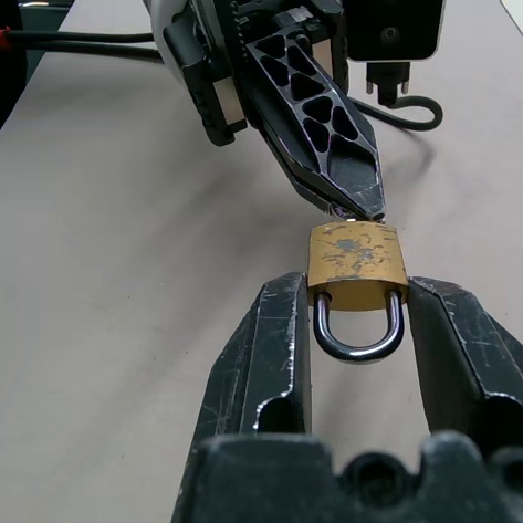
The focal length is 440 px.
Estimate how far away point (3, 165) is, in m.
0.207
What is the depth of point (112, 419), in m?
0.153
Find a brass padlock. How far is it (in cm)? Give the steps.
Position in the image: (356, 262)
Edges: (309, 266), (404, 266)
Apparent size = 404 - 309 = 95 px
True size ≈ 2.2 cm
Depth = focal length · true size / apparent size = 440 · 2.2 / 95 = 10.2 cm
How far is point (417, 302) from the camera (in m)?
0.096
